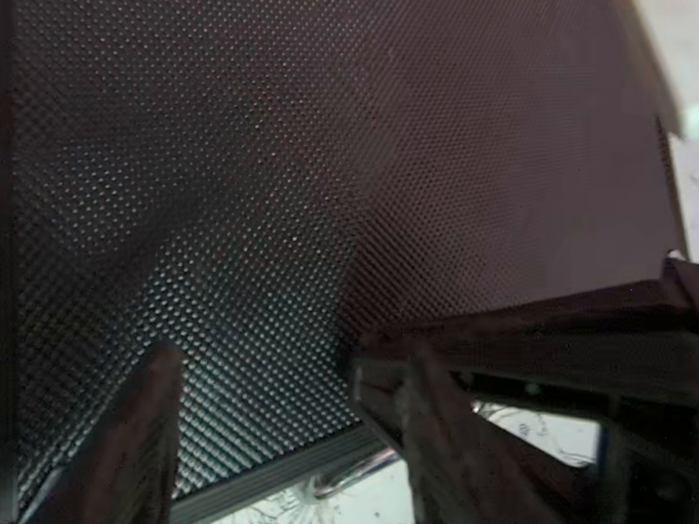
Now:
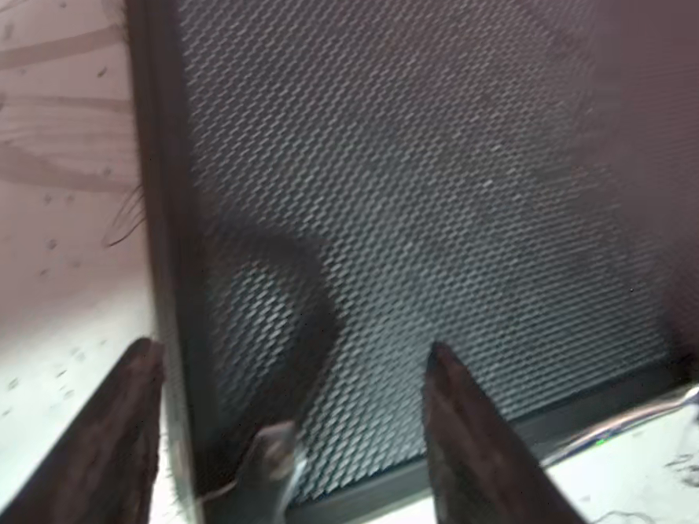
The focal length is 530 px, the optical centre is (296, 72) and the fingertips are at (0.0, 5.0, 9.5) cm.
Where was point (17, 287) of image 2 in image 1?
out of view
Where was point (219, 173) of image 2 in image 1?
[44, 215]
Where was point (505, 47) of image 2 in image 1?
[323, 119]
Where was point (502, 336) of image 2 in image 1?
[290, 376]
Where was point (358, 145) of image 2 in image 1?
[179, 201]
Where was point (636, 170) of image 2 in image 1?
[422, 230]
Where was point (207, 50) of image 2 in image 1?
[39, 102]
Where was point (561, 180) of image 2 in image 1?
[358, 237]
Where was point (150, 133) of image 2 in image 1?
out of view
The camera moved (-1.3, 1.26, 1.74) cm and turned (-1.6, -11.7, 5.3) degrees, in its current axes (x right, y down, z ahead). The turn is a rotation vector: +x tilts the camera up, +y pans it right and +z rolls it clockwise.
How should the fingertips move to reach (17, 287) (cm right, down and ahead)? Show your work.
In image 1: out of view, so can't triangulate
Depth ≈ 14.6 cm
Right of the camera ≈ -7.7 cm
Down from the camera ≈ 5.6 cm
From the fingertips = (right, down, depth) - fingertips = (-7.7, 5.6, 14.6) - (0.0, 5.0, 9.5) = (-7.7, 0.6, 5.1) cm
Between the fingers? no
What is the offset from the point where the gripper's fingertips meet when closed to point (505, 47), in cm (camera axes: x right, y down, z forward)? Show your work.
In image 1: (323, 119)
Lens distortion: small
Corrected for the turn = (323, 119) rotated by (1.6, 11.7, -5.3) degrees = (438, 97)
Shift in x = 438 - 505 = -67 px
Pixels from centre = 438 - 296 = 142 px
Depth = (focal length * move right - pixels from centre * move ahead) / shift = (530 * (-1.3) - 142 * 1.74) / (-67) = (-689 - 247.08) / (-67) = -936.08 / (-67) = 14.0 cm
Right of the camera = (x - centre x) * depth / focal length = (505 - 296) * 14.0 / 530 = 5.5 cm
Down from the camera = (y - centre y) * depth / focal length = (47 - 72) * 14.0 / 530 = -0.7 cm
From the fingertips = (right, down, depth) - fingertips = (5.5, -0.7, 14.0) - (0.0, 5.0, 9.5) = (5.5, -5.7, 4.5) cm
Between the fingers? no
